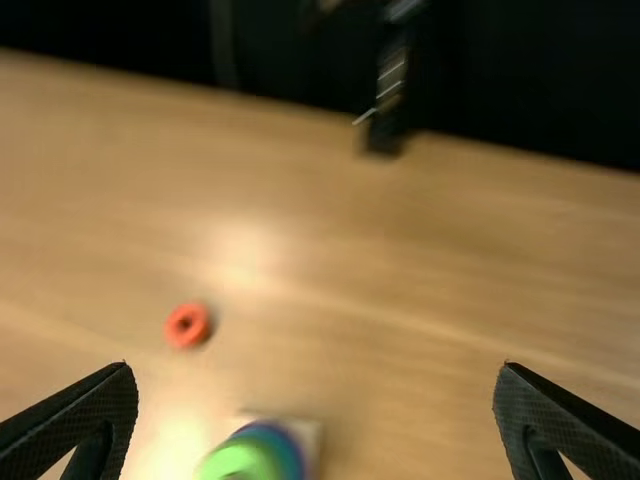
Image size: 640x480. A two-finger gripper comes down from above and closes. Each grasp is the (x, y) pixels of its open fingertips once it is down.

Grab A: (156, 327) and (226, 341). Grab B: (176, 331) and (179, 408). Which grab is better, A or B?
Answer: A

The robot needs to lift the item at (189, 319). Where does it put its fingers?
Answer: [[176, 357], [208, 301]]

